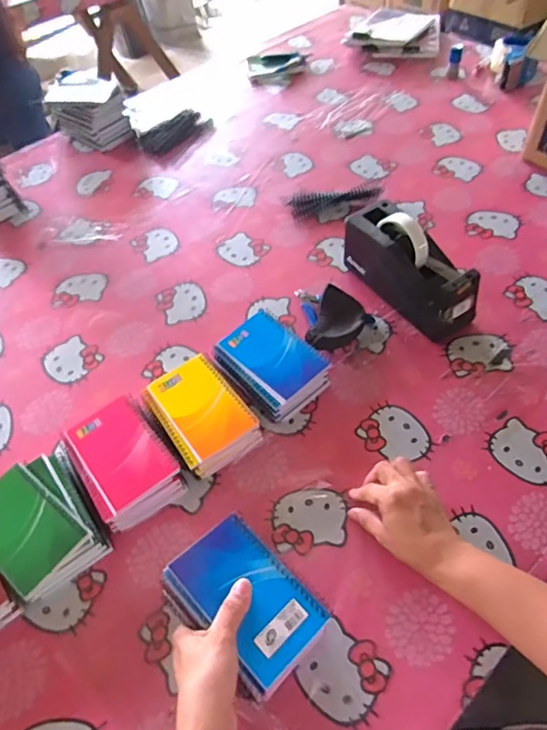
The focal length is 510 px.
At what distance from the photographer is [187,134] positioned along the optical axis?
1072 millimetres

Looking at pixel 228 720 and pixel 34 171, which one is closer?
pixel 228 720

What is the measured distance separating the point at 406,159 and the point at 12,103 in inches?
47.92

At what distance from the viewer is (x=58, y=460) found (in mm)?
601

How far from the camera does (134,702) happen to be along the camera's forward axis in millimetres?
469

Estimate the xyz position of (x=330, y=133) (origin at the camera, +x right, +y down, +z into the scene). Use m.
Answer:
(0.117, -0.474, 1.037)

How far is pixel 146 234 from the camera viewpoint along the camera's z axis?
87.5 cm

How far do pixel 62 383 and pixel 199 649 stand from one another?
425mm

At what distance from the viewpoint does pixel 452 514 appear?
551mm

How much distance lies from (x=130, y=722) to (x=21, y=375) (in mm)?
455

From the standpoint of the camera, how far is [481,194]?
891 mm

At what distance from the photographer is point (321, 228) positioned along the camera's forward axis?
850mm

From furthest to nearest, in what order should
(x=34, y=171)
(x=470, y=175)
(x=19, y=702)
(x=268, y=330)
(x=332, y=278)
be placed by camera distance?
(x=34, y=171) → (x=470, y=175) → (x=332, y=278) → (x=268, y=330) → (x=19, y=702)

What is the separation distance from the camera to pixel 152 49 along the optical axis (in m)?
2.124

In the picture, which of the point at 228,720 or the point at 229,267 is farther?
the point at 229,267

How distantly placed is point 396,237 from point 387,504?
365 mm

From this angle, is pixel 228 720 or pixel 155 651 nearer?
pixel 228 720

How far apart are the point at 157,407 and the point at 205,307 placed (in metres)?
0.204

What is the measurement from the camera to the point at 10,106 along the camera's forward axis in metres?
1.500

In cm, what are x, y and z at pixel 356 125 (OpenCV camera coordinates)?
(17.2, -49.2, 104.4)

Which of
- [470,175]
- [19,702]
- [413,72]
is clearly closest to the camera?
[19,702]

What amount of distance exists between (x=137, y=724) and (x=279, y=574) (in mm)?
183

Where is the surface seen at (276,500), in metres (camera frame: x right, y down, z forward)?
(0.004, 0.154, 0.576)
